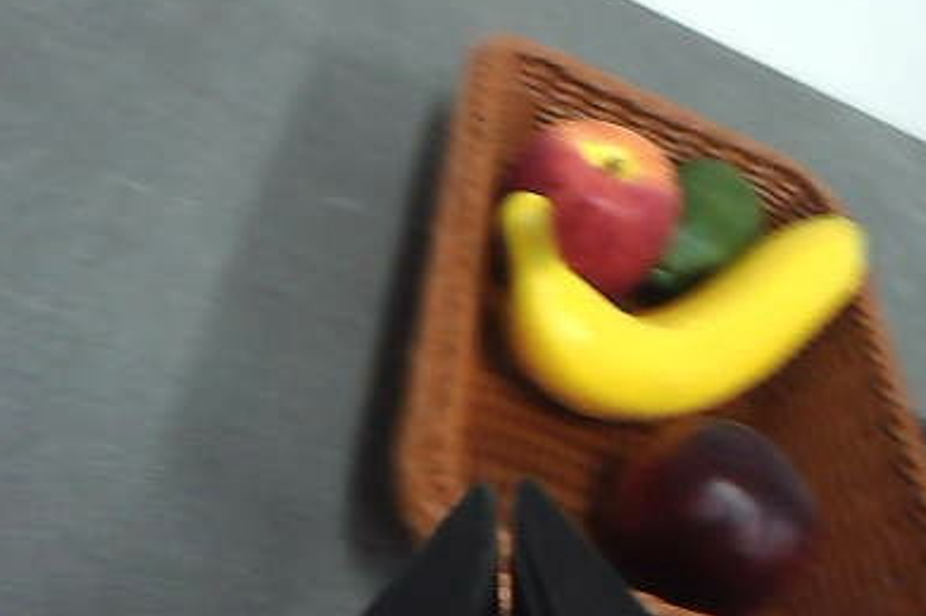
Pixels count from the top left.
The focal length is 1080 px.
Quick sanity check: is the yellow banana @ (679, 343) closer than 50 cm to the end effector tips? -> Yes.
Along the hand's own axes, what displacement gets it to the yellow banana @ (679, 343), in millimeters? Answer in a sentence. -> Using the gripper's own axes, the move from the fingertips to the yellow banana @ (679, 343) is 61 mm to the right, 93 mm down and 244 mm forward.
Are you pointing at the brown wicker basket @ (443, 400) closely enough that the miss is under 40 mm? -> No.
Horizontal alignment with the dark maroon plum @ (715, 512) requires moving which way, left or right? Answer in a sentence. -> In this image, the dark maroon plum @ (715, 512) sits on the gripper's right.
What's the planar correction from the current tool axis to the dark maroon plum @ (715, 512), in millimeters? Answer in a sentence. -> In the tool frame, pointing the fingers straight at the dark maroon plum @ (715, 512) calls for a shift of 61 mm to the right and 111 mm down.
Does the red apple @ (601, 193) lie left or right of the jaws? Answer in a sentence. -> From the hand's current position, the red apple @ (601, 193) is to the right.
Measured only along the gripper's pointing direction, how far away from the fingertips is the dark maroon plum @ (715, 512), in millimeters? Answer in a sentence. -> To be level with the dark maroon plum @ (715, 512), the gripper must still advance 167 mm.
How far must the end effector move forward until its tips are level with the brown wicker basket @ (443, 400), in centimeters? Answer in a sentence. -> The along-axis distance from the fingertips to the brown wicker basket @ (443, 400) works out to 15.7 cm.
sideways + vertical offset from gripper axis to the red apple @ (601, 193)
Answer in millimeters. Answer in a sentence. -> To line the gripper up with the red apple @ (601, 193) in its own frame, it should move 34 mm to the right and 46 mm down.
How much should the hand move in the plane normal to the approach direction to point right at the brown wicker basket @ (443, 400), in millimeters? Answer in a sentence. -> In the gripper frame, pointing the fingers straight at the brown wicker basket @ (443, 400) calls for a shift of 18 mm to the left and 69 mm down.
